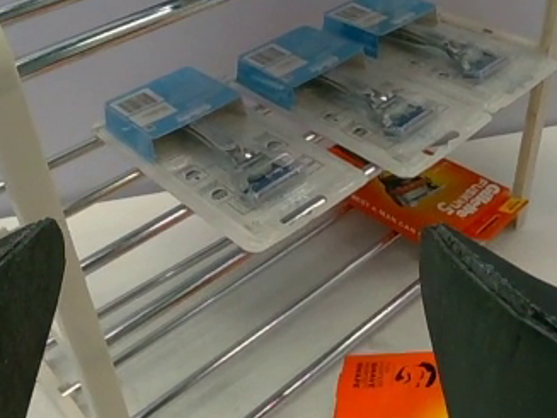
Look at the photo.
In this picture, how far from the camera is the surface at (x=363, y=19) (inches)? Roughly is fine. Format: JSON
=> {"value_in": 23}
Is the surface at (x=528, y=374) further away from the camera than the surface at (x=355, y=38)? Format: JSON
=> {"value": false}
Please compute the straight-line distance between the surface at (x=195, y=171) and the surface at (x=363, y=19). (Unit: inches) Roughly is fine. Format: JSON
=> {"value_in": 9}
